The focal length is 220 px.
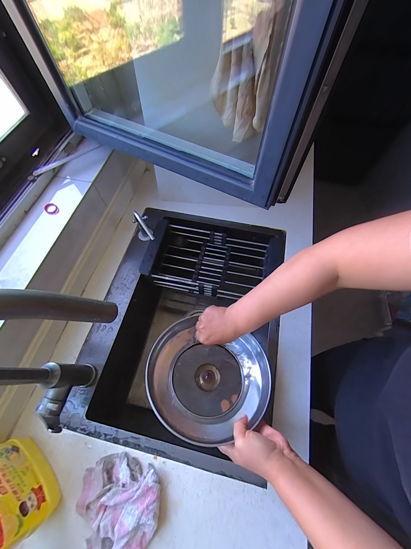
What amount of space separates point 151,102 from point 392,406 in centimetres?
95.3

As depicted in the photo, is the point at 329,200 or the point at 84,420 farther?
the point at 329,200

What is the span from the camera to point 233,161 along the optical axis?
0.455 meters

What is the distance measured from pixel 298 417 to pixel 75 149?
0.881 m

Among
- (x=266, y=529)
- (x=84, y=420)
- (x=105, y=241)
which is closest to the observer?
(x=266, y=529)

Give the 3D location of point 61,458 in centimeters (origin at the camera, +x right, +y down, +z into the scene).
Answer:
(-27.9, 35.6, 41.9)

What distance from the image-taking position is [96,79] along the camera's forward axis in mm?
526

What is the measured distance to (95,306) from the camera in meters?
0.212

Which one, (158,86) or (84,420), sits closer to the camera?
(84,420)

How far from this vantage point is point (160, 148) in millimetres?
483

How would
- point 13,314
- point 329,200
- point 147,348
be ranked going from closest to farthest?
point 13,314 < point 147,348 < point 329,200

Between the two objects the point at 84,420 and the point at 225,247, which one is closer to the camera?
the point at 84,420

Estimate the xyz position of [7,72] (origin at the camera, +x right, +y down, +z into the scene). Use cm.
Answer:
(-44.6, -45.4, 48.6)

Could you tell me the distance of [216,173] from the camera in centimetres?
45.2

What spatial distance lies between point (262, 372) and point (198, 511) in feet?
0.866

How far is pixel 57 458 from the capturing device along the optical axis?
0.419 meters

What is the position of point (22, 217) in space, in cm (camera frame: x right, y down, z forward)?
(-42.9, -13.3, 50.7)

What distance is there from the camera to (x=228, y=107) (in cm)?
47.5

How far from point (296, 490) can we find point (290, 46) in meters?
0.532

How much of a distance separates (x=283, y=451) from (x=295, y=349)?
225 mm

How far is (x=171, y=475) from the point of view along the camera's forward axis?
407 mm

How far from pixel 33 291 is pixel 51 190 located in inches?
20.07

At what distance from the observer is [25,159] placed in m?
0.558
